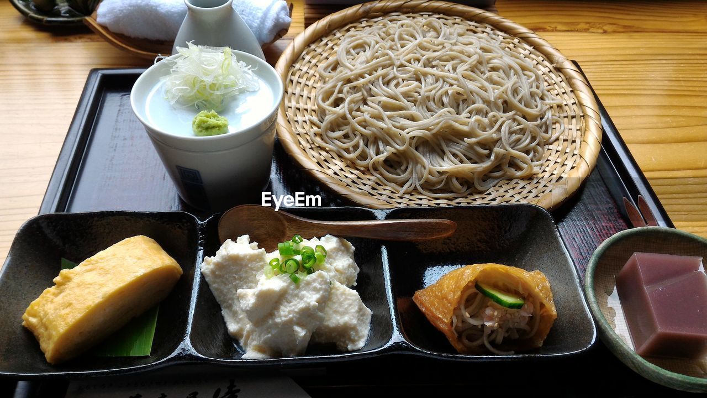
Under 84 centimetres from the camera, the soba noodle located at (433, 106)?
Yes
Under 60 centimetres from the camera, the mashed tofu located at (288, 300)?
Yes
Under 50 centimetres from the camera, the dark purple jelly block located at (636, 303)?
Yes
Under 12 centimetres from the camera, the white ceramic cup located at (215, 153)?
No
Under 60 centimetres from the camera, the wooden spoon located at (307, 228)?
Yes
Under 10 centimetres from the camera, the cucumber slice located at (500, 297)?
No
